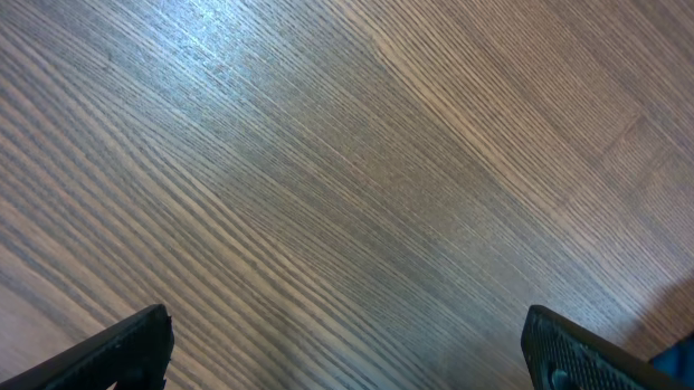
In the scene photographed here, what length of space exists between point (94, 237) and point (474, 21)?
25.2 centimetres

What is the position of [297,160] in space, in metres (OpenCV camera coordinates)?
(-0.028, -0.020, 0.211)

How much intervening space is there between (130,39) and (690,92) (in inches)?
13.88

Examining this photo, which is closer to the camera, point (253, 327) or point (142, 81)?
point (142, 81)

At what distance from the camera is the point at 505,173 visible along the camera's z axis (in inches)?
9.04

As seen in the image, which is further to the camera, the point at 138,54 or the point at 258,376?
the point at 258,376

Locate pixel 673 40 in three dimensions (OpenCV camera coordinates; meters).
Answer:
(0.216, -0.102, 0.236)

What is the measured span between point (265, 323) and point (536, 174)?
0.640ft

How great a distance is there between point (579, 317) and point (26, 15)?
1.233ft

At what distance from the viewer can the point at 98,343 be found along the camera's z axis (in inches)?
2.80

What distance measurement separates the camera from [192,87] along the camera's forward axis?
19.9cm

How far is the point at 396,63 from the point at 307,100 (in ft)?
0.18

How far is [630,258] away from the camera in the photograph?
0.818 ft

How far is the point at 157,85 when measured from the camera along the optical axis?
7.74 inches

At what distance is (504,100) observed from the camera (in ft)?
0.74

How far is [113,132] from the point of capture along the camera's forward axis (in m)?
0.20

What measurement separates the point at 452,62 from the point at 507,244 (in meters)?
0.12

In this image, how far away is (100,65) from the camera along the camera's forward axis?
0.629ft

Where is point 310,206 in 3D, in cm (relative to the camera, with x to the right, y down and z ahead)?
(-2.2, 0.7, 21.5)

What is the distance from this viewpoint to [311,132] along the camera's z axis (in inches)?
8.28
